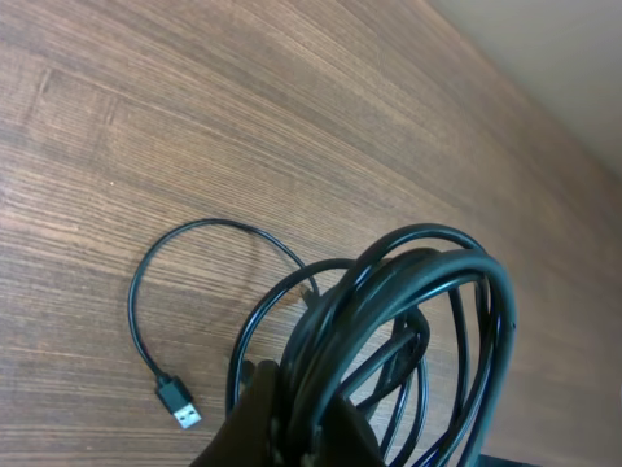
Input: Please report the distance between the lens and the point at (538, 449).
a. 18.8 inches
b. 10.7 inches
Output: a
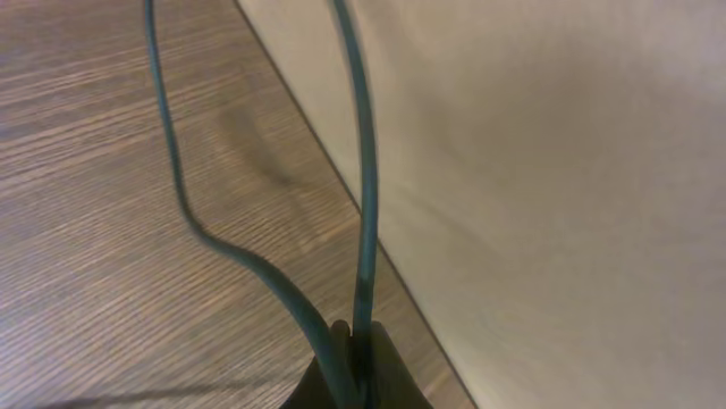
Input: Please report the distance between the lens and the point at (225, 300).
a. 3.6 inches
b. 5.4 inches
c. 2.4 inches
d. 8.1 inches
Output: d
